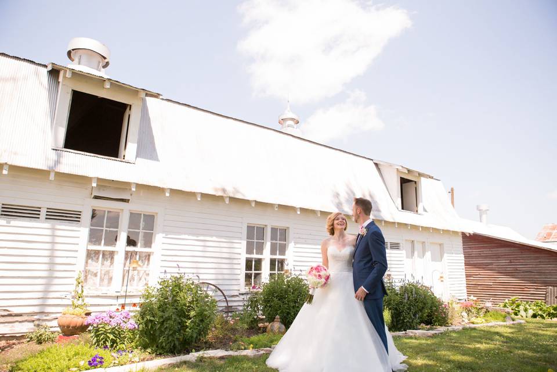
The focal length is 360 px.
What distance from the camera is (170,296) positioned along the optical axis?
232 inches

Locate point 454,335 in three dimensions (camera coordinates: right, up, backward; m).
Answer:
(3.83, -3.25, -7.80)

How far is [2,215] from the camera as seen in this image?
677 centimetres

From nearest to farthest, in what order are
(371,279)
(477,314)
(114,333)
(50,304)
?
(371,279), (114,333), (50,304), (477,314)

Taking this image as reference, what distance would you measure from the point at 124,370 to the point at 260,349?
212 centimetres

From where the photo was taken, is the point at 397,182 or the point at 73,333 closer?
the point at 73,333

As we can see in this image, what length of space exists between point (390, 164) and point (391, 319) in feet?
24.5

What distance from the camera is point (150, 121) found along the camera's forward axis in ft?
30.8

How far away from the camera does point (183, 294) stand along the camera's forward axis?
231 inches

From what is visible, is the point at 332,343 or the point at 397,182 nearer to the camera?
the point at 332,343

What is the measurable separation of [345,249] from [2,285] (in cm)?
634

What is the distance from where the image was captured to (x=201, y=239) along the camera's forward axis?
8.95 m

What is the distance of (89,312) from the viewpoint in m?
6.85

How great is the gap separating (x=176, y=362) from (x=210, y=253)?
13.1 ft

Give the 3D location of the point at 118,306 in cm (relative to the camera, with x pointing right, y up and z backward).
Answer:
(-337, -253, -750)

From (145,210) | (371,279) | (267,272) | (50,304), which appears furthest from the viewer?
(267,272)

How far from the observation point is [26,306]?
671 cm

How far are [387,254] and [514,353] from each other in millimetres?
7198

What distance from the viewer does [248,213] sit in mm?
9875

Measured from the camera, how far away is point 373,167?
15.0 m

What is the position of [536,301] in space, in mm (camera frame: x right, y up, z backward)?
(10483, -4682, -14523)

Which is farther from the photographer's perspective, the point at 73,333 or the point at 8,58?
the point at 8,58

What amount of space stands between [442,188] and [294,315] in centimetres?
1302
